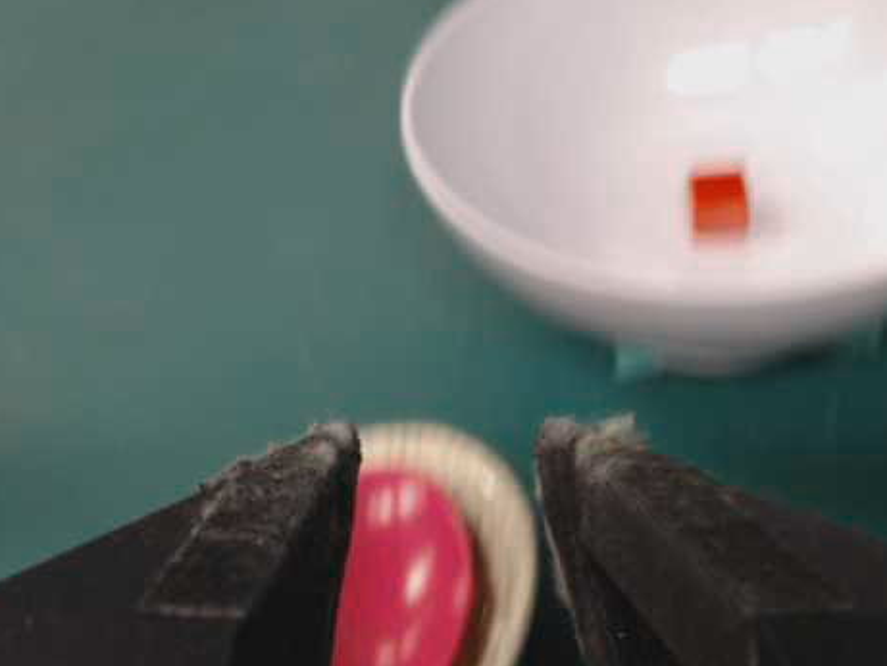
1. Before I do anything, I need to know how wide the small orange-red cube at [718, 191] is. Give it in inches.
0.5
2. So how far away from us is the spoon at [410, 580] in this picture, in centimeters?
25.9
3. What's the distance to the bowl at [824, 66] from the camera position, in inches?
13.5
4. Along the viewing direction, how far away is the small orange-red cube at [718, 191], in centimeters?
32.5
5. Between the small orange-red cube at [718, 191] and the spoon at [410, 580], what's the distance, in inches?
5.5
